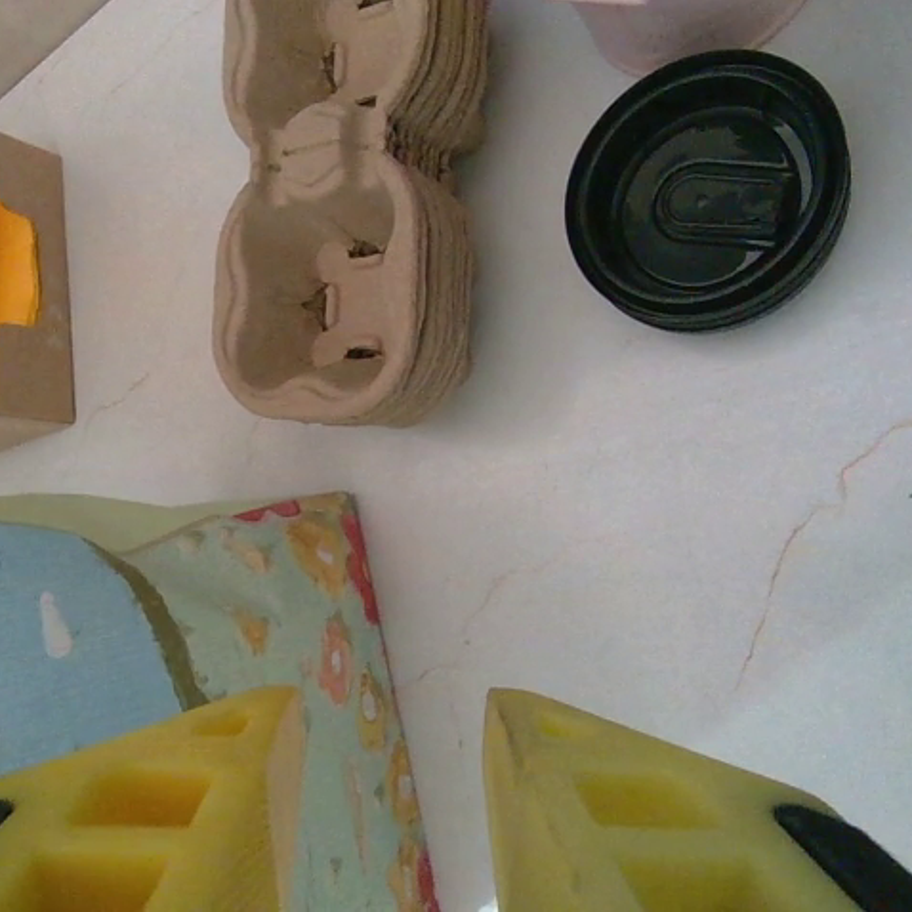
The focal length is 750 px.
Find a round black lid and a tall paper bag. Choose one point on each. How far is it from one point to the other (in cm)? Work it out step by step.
Round black lid: at (710, 189), depth ≈ 26.4 cm
Tall paper bag: at (292, 607), depth ≈ 30.0 cm
Difference across the image ≈ 21.7 cm
Depth difference = 30.0 - 26.4 = 3.6 cm
Straight-line distance = √(difference across the image² + depth difference²) = √(21.7² + 3.6²) = 22.0 cm
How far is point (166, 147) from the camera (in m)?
0.485
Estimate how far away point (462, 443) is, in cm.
34.6
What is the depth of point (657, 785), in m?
0.071
